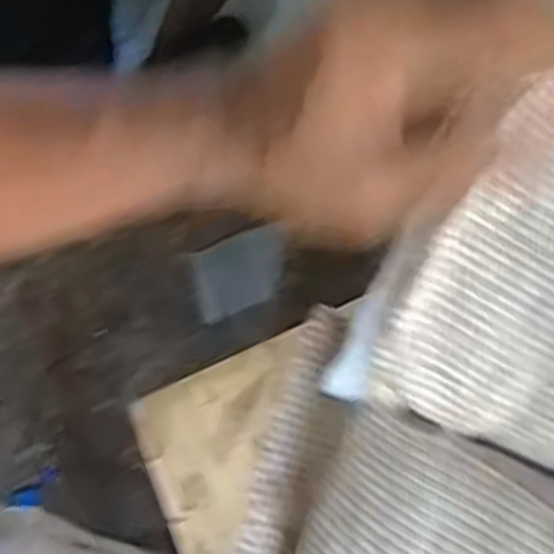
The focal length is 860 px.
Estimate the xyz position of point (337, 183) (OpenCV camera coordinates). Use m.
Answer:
(0.021, -0.033, 0.298)

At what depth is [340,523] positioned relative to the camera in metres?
0.416

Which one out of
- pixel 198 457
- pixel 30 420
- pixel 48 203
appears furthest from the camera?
pixel 30 420

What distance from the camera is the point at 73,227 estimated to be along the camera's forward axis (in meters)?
0.386

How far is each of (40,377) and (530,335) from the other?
1166mm

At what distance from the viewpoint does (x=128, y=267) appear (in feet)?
4.879

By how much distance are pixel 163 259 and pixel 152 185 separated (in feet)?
3.748

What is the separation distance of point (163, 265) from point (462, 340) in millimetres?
1136

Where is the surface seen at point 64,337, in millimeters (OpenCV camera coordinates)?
(-351, 97, 1452)

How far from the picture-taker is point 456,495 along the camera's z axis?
1.320ft

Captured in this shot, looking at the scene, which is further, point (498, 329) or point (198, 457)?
point (198, 457)

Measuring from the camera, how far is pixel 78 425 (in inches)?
54.59

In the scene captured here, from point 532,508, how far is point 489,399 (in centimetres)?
5.2

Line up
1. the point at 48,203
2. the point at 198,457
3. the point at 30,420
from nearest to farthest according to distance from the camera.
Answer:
the point at 48,203 → the point at 198,457 → the point at 30,420

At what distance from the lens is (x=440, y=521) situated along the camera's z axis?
402mm

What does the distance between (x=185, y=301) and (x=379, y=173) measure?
1177mm

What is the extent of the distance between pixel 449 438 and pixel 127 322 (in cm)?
109.5

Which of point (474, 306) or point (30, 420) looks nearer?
point (474, 306)

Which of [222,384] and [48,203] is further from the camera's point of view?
[222,384]

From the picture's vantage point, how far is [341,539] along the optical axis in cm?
41.6

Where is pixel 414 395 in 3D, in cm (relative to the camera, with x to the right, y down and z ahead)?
(6.2, 5.2, 39.2)

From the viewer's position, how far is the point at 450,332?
1.248 feet

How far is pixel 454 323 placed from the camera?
38.0 cm
